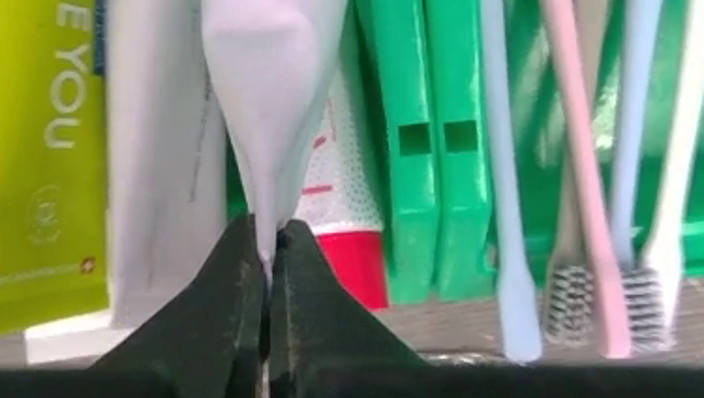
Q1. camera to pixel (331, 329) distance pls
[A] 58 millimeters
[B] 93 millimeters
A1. B

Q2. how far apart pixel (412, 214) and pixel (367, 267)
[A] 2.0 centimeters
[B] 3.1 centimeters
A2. A

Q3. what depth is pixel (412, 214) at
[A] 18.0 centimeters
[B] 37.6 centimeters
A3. A

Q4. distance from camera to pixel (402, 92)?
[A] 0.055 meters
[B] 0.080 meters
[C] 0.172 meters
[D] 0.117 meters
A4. C

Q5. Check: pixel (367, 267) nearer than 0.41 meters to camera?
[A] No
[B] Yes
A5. B

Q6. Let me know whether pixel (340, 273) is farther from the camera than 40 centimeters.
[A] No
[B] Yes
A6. A

